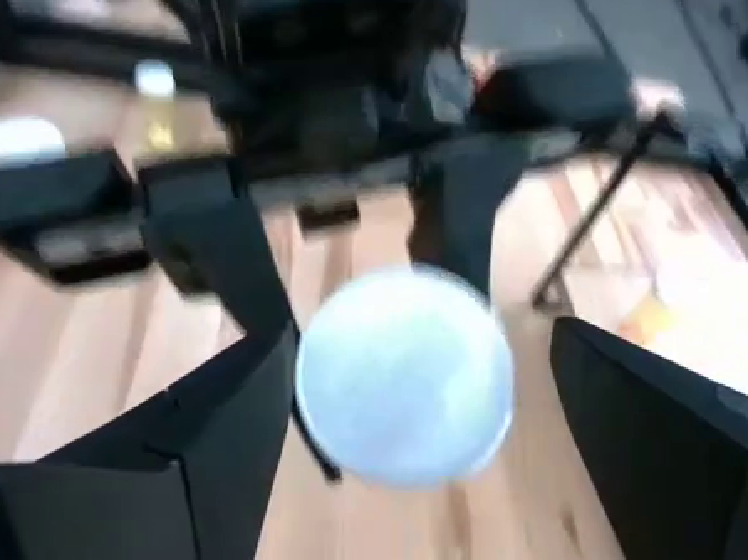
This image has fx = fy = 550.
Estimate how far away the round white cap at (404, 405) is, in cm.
11.1
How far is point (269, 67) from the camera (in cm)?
14.7
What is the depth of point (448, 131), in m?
0.170
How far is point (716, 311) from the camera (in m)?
0.395
